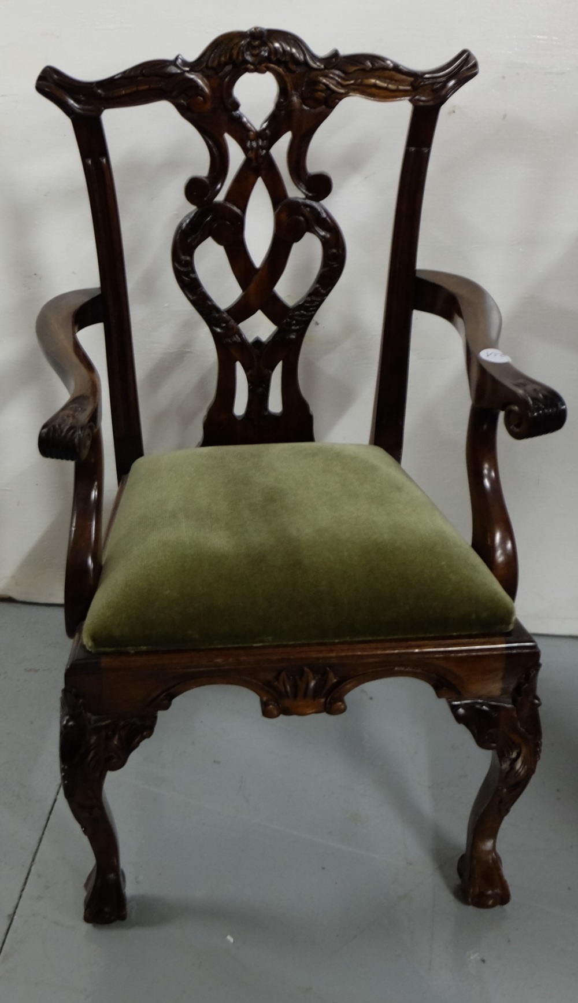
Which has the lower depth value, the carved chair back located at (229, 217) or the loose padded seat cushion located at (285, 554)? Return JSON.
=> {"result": "loose padded seat cushion"}
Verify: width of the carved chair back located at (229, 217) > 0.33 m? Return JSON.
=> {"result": true}
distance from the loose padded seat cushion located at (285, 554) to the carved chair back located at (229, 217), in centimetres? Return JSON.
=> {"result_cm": 54.6}
